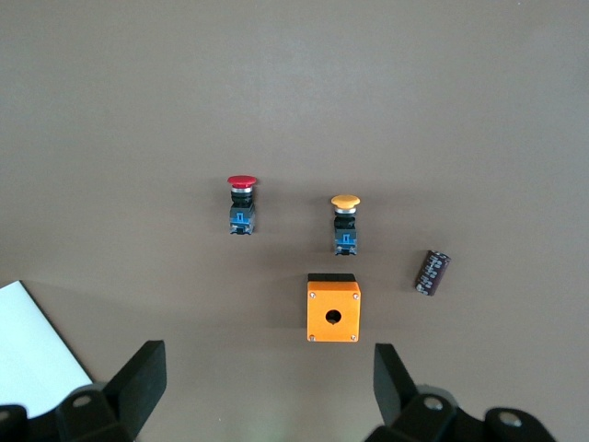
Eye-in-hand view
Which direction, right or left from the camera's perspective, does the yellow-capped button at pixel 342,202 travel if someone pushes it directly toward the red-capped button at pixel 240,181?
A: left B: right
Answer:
A
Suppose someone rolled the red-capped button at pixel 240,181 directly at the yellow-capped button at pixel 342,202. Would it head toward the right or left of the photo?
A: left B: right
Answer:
B
